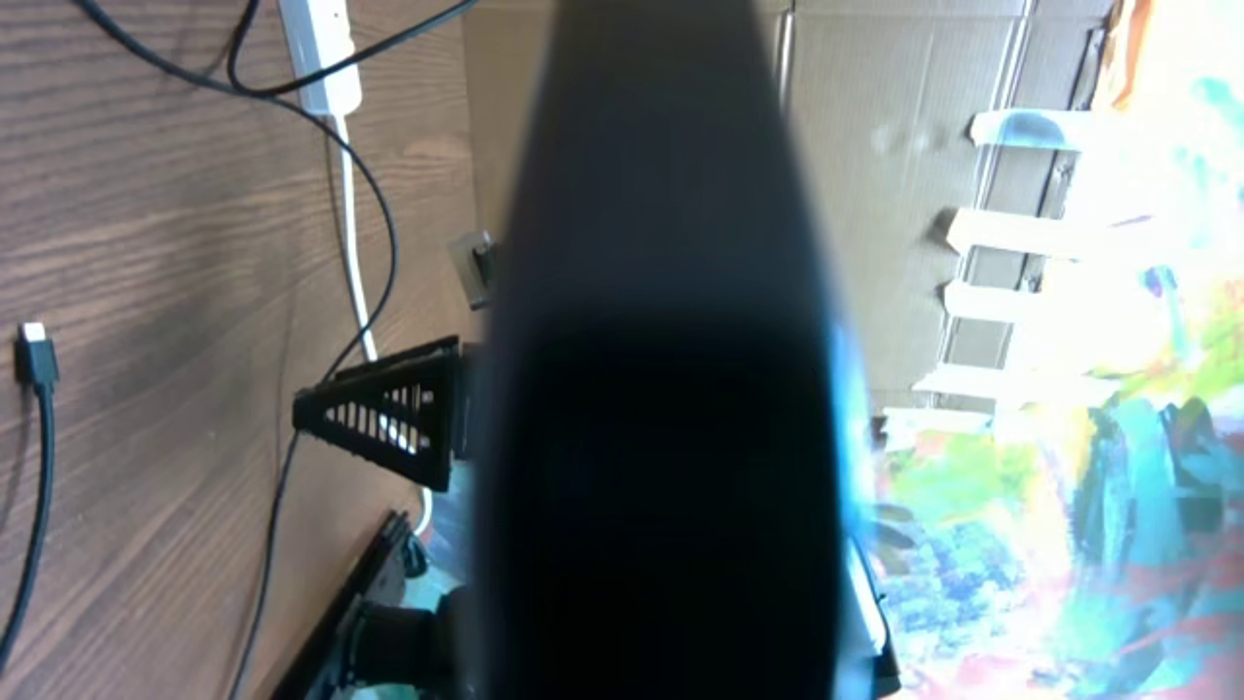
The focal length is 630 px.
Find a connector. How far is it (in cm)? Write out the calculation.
Location: (35, 350)
Endpoints: (37, 323), (37, 387)
Size in the image = 387 - 323 = 64 px
Actual size: about 3.0 cm
Distance = focal length * actual size / size in the image = 630 * 3.0 / 64 = 29.5 cm
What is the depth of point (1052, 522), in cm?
112.0
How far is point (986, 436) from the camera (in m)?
1.061
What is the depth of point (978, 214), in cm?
92.7
